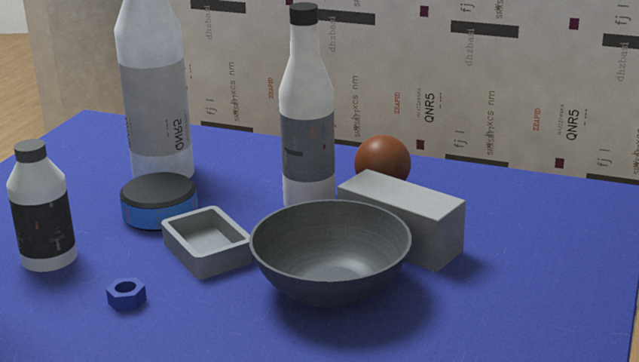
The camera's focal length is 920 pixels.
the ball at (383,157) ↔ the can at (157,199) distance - 26 cm
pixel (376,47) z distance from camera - 142 cm
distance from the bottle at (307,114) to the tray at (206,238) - 17 cm
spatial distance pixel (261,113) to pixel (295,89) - 58 cm
